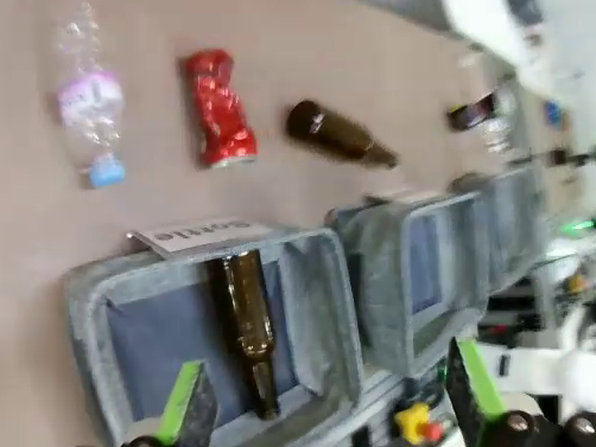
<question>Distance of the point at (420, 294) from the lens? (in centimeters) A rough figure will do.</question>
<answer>69 cm</answer>
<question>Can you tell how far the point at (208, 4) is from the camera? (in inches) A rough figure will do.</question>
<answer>18 in</answer>
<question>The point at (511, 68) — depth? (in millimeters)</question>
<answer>1360 mm</answer>
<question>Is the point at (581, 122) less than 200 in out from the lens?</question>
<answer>yes</answer>
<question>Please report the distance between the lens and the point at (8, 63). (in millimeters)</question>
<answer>308 mm</answer>
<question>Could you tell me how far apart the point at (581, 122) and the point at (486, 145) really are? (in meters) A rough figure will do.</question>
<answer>2.52 m</answer>
